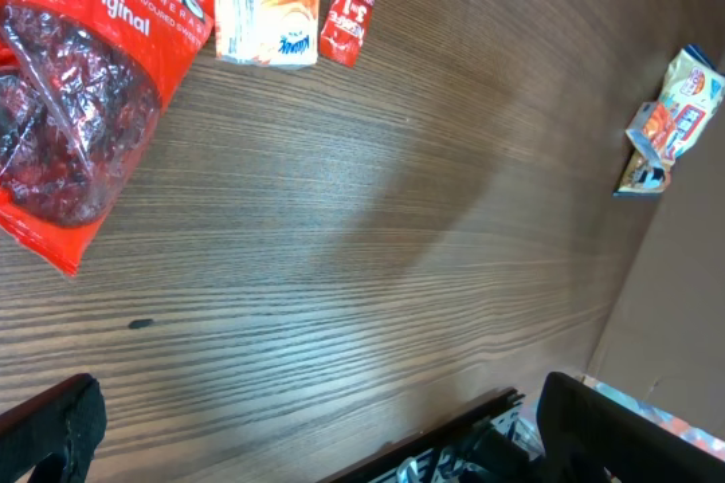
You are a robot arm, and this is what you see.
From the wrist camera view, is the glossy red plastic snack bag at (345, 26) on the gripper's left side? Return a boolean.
false

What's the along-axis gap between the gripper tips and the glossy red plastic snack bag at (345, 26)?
approx. 9 in

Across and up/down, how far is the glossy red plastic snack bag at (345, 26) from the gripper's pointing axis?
right 1 in / up 3 in

